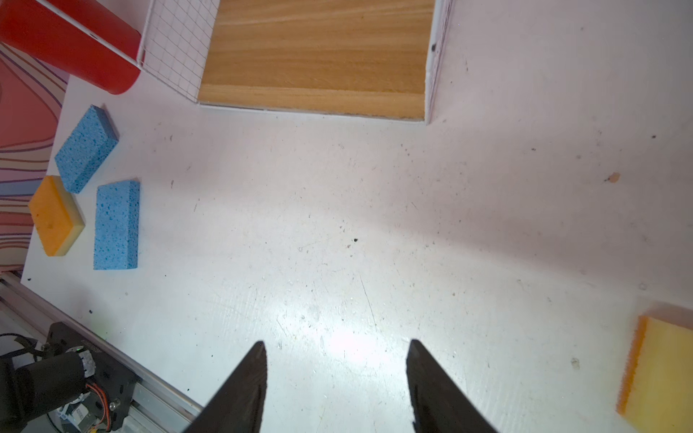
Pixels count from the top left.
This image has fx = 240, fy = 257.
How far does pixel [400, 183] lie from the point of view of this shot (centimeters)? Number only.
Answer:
23.9
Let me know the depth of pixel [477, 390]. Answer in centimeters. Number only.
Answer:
20.2
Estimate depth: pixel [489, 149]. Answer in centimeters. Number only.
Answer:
21.6
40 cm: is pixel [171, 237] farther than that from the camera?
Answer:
no
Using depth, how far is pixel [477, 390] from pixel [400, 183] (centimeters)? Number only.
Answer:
17.9
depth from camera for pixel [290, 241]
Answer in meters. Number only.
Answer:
0.273
